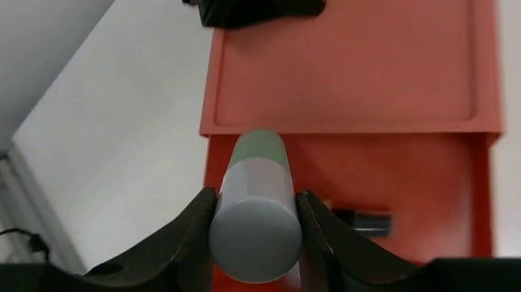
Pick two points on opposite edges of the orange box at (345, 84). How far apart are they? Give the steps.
True size ~ 18.2 cm
Opposite edges: (206, 84), (497, 84)
Apparent size = 497 - 206 = 291 px
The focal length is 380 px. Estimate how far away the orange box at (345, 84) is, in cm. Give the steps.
Depth = focal length * true size / apparent size = 380 * 18.2 / 291 = 23.8 cm
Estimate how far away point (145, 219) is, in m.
0.45
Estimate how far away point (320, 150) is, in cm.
29.8
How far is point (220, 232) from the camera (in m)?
0.12
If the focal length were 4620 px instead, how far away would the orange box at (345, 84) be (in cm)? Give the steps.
Depth = focal length * true size / apparent size = 4620 * 18.2 / 291 = 288.9 cm
